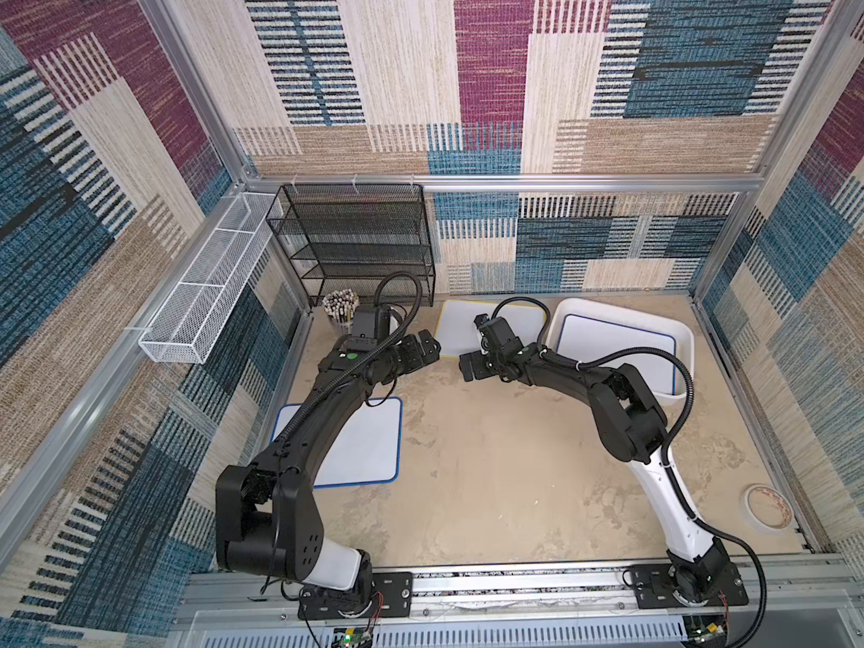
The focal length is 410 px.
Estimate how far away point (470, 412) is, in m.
1.006
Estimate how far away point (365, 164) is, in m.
0.943
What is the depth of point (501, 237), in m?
1.119
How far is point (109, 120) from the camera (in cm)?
62.2
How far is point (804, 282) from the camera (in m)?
0.858
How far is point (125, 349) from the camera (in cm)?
61.9
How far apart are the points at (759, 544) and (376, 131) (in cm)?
115.5
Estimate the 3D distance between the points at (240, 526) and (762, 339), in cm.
110.1
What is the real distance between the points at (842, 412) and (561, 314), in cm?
61.6
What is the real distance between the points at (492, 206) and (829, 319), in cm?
75.8
